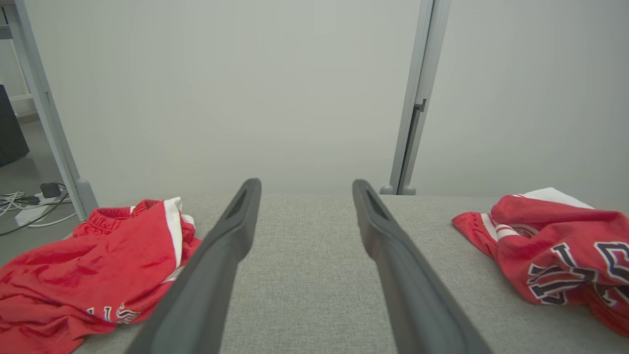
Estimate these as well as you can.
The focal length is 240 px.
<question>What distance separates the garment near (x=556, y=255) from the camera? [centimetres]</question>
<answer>19.7 cm.</answer>
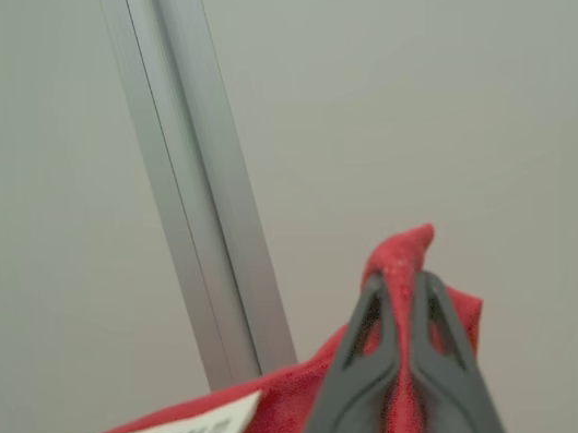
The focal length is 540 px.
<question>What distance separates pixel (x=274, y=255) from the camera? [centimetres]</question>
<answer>38.0 cm.</answer>
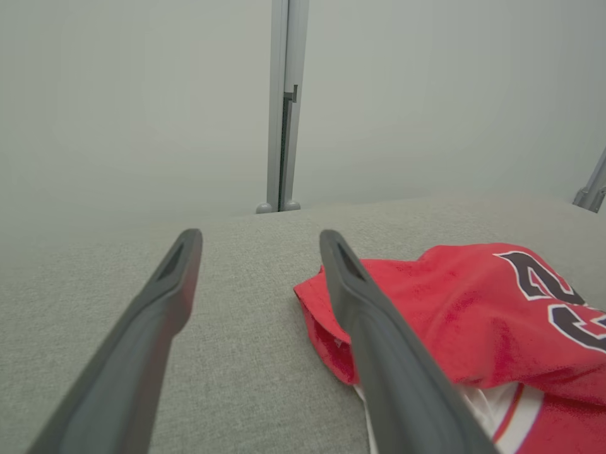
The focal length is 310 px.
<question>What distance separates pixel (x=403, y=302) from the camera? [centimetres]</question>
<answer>22.4 cm.</answer>
